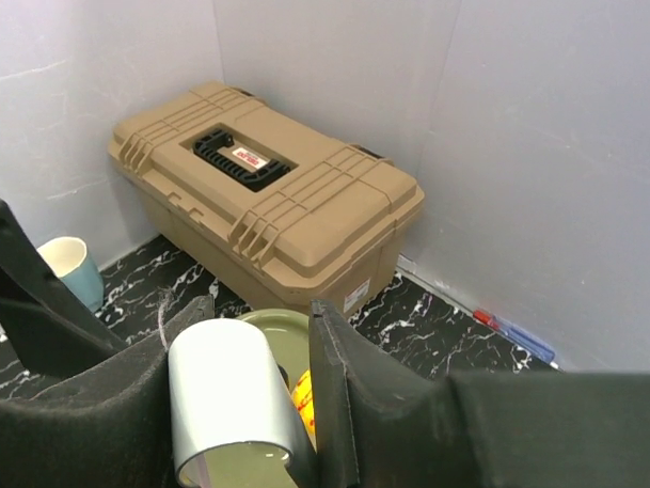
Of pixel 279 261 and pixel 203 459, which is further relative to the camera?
pixel 279 261

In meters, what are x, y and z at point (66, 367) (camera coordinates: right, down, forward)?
(-0.125, 0.060, 0.212)

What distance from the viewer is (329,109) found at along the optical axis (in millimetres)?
730

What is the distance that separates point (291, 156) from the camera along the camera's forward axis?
0.62m

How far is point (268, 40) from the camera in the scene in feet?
2.40

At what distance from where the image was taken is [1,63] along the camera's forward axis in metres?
0.55

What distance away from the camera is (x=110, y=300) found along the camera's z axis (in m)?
0.72

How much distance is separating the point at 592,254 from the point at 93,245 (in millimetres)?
747

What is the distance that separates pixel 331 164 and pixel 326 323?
0.51 m

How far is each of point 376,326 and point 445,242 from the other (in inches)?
6.42

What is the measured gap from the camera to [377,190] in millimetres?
578

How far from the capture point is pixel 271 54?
2.435 feet

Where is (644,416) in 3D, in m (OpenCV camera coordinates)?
(0.022, 0.012, 0.034)

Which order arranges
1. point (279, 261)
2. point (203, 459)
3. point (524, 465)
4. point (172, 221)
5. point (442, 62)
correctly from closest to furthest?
point (524, 465) < point (203, 459) < point (279, 261) < point (442, 62) < point (172, 221)

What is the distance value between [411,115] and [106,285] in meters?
0.55

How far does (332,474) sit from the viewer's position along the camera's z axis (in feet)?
0.27

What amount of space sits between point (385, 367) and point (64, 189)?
2.451ft

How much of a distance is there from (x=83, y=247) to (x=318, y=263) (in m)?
0.37

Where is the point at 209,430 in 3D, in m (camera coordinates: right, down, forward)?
(-0.023, 0.037, 0.089)

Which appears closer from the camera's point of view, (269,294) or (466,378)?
(466,378)

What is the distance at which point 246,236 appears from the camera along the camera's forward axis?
0.54 meters

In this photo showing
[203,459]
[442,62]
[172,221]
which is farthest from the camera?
[172,221]

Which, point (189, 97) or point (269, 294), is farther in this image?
point (189, 97)
